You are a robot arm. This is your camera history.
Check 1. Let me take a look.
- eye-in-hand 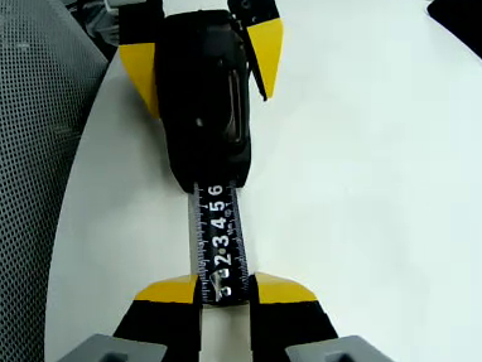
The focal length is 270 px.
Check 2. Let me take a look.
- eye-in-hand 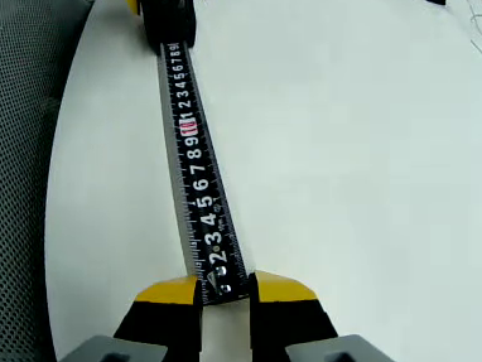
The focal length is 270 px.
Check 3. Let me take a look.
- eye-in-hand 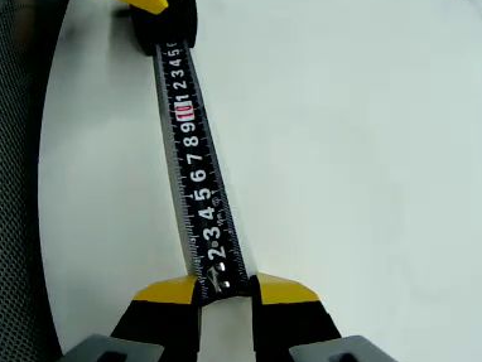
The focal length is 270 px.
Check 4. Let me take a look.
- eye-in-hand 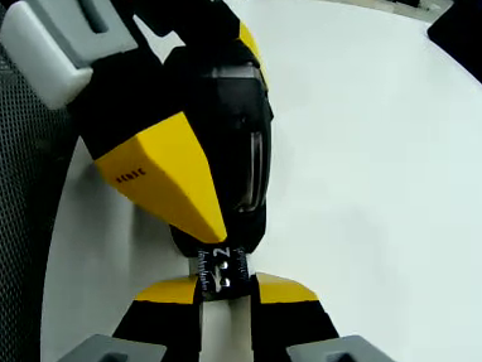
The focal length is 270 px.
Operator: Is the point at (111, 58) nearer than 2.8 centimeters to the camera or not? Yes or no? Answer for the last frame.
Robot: no
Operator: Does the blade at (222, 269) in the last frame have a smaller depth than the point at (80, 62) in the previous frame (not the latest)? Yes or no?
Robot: yes
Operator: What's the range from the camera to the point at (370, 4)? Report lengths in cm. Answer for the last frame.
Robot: 285.4 centimeters
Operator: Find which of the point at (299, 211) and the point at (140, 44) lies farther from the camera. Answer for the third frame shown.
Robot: the point at (140, 44)
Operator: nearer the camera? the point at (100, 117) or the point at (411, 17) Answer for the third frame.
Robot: the point at (100, 117)
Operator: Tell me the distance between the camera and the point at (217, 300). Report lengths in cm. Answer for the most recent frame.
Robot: 11.8 centimeters
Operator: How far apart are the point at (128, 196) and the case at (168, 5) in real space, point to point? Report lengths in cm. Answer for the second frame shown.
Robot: 14.8 centimeters
